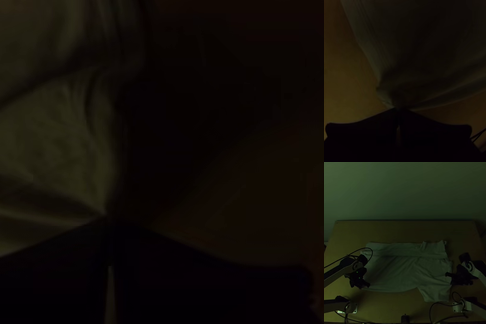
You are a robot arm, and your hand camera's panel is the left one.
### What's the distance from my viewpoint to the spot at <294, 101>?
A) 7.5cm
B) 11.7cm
B

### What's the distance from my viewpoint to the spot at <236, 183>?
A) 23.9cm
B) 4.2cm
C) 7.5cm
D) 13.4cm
D

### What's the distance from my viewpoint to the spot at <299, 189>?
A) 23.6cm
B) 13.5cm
B

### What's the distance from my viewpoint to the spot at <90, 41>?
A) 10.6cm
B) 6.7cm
A

